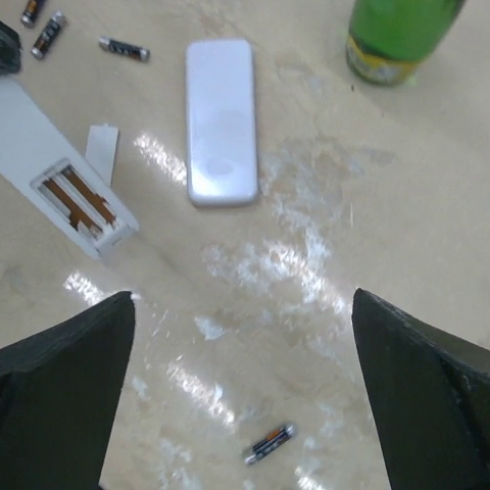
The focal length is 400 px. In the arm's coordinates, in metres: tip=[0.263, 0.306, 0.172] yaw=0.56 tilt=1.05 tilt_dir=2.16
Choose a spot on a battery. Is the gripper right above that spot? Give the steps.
Battery: pixel (284, 433)
Where the gripper would land: (254, 310)
Error right in the image ~ 0.022 m
Error up in the image ~ -0.089 m
Image right, in the arm's axes = (cos(yaw), sin(yaw)) = (cos(0.56), sin(0.56)) = (0.847, 0.531)
Image up, in the arm's axes = (-sin(yaw), cos(yaw)) = (-0.531, 0.847)
Move = error right * image right + error up * image up = 0.022 * (0.847, 0.531) + (-0.089) * (-0.531, 0.847) = (0.066, -0.064) m
New position = tip + move = (0.263, 0.306) + (0.066, -0.064) = (0.329, 0.242) m
Length of the move = sqrt(0.066**2 + (-0.064)**2) = 0.092 m
Lined up (within 0.02 m)? 0.092 >= 0.02, so no
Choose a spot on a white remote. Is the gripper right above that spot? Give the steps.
White remote: pixel (223, 163)
Where the gripper would land: (254, 310)
Error right in the image ~ -0.023 m
Error up in the image ~ 0.109 m
Image right, in the arm's axes = (cos(yaw), sin(yaw)) = (cos(0.56), sin(0.56)) = (0.847, 0.531)
Image up, in the arm's axes = (-sin(yaw), cos(yaw)) = (-0.531, 0.847)
Move = error right * image right + error up * image up = -0.023 * (0.847, 0.531) + 0.109 * (-0.531, 0.847) = (-0.077, 0.080) m
New position = tip + move = (0.263, 0.306) + (-0.077, 0.080) = (0.186, 0.386) m
Length of the move = sqrt((-0.077)**2 + 0.080**2) = 0.111 m
Lined up (within 0.02 m)? 0.111 >= 0.02, so no
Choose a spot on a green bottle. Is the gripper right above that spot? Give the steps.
Green bottle: pixel (395, 35)
Where the gripper would land: (254, 310)
Error right in the image ~ 0.095 m
Error up in the image ~ 0.176 m
Image right, in the arm's axes = (cos(yaw), sin(yaw)) = (cos(0.56), sin(0.56)) = (0.847, 0.531)
Image up, in the arm's axes = (-sin(yaw), cos(yaw)) = (-0.531, 0.847)
Move = error right * image right + error up * image up = 0.095 * (0.847, 0.531) + 0.176 * (-0.531, 0.847) = (-0.013, 0.200) m
New position = tip + move = (0.263, 0.306) + (-0.013, 0.200) = (0.250, 0.506) m
Length of the move = sqrt((-0.013)**2 + 0.200**2) = 0.200 m
Lined up (within 0.02 m)? 0.200 >= 0.02, so no
